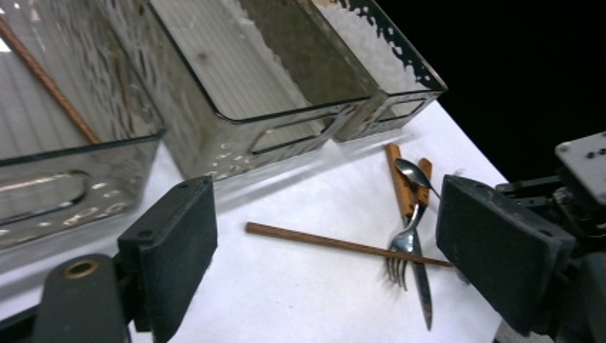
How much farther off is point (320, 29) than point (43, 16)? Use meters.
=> 0.07
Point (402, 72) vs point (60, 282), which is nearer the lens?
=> point (60, 282)
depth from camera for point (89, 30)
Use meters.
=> 0.19
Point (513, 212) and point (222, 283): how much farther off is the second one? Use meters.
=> 0.12
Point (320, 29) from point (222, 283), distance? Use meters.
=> 0.25
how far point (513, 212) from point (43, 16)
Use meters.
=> 0.32
